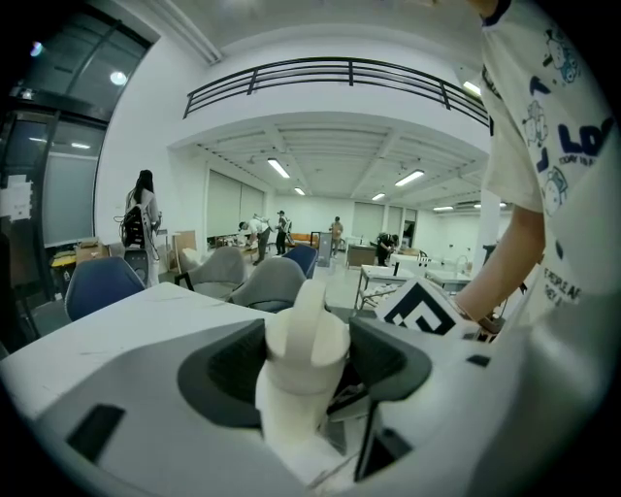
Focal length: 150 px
[INFO] measured depth of the surface at (240,140) (feet): 7.8
[INFO] measured depth of the surface at (198,169) (feet): 8.6
[INFO] measured depth of the surface at (245,151) (feet): 9.6
